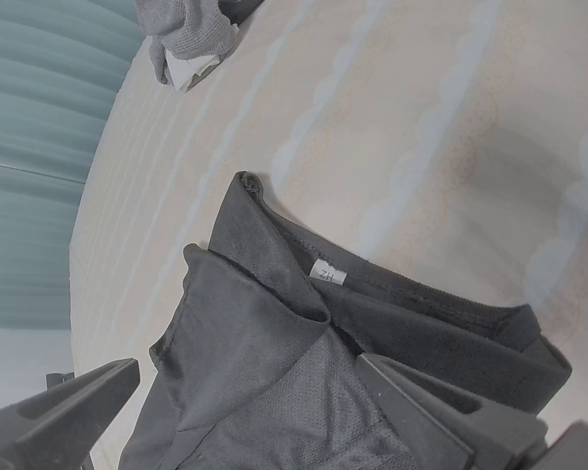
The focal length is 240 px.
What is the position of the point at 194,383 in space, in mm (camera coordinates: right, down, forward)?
(-76, 121, 162)

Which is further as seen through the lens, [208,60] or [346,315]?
[208,60]

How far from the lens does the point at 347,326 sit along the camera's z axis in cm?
11.0

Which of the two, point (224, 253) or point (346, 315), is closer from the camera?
point (346, 315)

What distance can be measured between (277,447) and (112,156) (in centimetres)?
73.7

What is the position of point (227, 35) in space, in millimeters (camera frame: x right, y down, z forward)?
(-60, -214, 205)

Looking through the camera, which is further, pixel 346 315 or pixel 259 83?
pixel 259 83

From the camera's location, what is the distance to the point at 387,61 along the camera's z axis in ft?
0.415

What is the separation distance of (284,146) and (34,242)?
6.323 feet

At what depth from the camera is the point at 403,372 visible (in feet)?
0.245

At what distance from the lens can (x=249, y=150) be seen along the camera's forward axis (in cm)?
18.3

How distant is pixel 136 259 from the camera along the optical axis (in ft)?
0.951

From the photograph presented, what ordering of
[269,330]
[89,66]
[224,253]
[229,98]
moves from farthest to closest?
[89,66] > [229,98] > [224,253] > [269,330]

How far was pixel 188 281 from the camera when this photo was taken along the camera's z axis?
18.8 centimetres

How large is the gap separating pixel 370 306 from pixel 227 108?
211 millimetres

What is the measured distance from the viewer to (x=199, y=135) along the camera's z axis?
0.768 ft

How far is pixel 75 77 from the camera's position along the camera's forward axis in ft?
2.487

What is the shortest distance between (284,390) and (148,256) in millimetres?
239

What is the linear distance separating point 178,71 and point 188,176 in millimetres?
156

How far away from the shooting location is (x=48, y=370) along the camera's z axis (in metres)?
1.183

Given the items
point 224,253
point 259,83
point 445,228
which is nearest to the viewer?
point 445,228

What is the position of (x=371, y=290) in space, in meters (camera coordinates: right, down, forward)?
(0.038, 0.026, 0.115)

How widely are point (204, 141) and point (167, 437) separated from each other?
1.016ft
